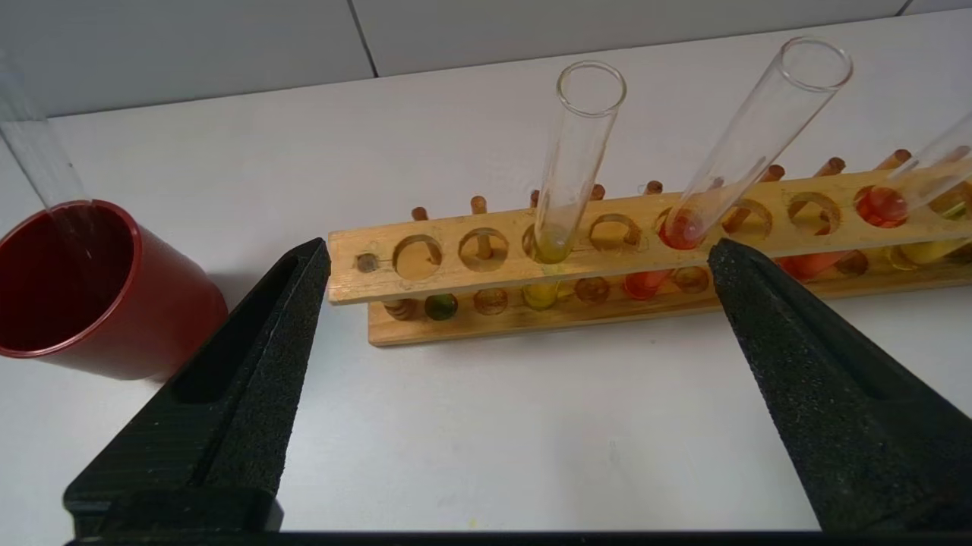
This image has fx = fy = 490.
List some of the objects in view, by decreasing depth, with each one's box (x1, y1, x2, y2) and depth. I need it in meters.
- red cup: [0, 200, 227, 380], 0.247 m
- wooden test tube rack: [328, 171, 972, 346], 0.223 m
- glass test tube: [779, 112, 972, 281], 0.198 m
- glass test tube: [624, 36, 853, 300], 0.136 m
- glass test tube: [523, 61, 626, 310], 0.136 m

